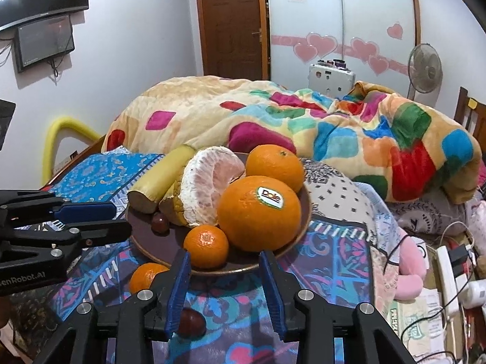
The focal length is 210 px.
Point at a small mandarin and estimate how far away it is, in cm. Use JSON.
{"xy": [206, 246], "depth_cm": 14.4}
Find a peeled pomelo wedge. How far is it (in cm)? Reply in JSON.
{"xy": [202, 187], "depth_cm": 18.0}
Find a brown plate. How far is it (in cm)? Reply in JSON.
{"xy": [148, 248], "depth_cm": 16.9}
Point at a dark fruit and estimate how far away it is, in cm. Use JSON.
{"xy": [192, 322], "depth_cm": 12.2}
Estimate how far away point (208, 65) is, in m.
2.308
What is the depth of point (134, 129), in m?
0.646
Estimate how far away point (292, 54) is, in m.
1.472
